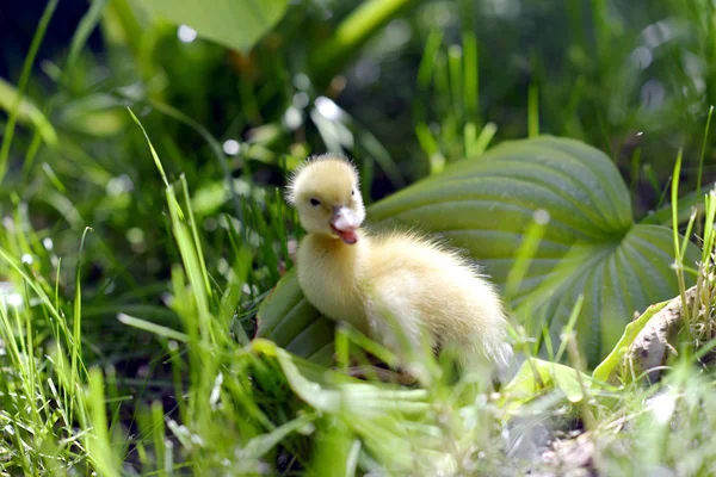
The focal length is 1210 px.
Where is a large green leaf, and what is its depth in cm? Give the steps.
Pixel: (563, 252)
Endpoints: (288, 277), (696, 252)
Apparent size = √((696 − 288)² + (277 − 252)²) = 409 px
Real size ≈ 17.6 cm
Distance = focal length × real size ÷ apparent size = 1210 × 17.6 ÷ 409 = 52.1 cm
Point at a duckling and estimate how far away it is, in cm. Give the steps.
Pixel: (389, 276)
Endpoints: (286, 192), (506, 366)
Apparent size = √((506 − 286)² + (366 − 192)²) = 280 px
Real size ≈ 11.0 cm
Distance = focal length × real size ÷ apparent size = 1210 × 11.0 ÷ 280 = 47.5 cm
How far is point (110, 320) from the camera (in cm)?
57.5
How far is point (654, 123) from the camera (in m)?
0.69
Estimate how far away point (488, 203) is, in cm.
52.3
